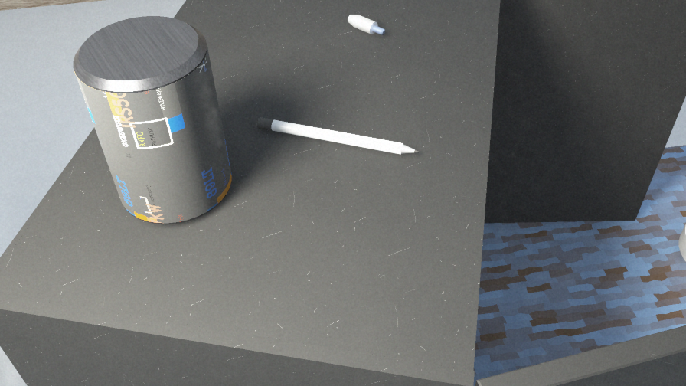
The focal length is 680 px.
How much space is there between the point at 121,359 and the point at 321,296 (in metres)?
0.13

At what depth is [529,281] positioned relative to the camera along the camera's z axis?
2.937 feet

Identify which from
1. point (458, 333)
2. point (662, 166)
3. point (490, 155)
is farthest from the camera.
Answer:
point (662, 166)

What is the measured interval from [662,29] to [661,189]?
0.34 meters

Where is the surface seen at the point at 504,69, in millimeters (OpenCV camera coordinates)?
(187, -143, 784)

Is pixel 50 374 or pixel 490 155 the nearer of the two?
pixel 50 374

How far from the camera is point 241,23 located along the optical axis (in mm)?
605

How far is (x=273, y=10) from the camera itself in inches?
24.42

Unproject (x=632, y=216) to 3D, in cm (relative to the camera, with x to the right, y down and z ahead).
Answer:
(40.8, 3.3, 95.8)

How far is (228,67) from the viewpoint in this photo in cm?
55.6

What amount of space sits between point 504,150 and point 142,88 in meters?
0.60

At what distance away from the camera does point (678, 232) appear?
37.40 inches

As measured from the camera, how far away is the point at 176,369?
0.40m

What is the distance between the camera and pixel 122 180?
0.41m

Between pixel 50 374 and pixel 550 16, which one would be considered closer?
pixel 50 374

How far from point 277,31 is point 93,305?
304mm

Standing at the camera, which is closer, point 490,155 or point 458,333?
point 458,333

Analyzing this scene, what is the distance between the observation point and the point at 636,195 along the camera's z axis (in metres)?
0.93

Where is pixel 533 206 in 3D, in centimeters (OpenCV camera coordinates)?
(26.5, 1.9, 94.3)

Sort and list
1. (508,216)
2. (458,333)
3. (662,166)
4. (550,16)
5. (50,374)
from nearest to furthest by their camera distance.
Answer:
(458,333), (50,374), (550,16), (508,216), (662,166)

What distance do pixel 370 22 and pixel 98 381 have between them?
35.4 centimetres

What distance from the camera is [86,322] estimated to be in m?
0.38

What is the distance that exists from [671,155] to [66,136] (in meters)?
2.12
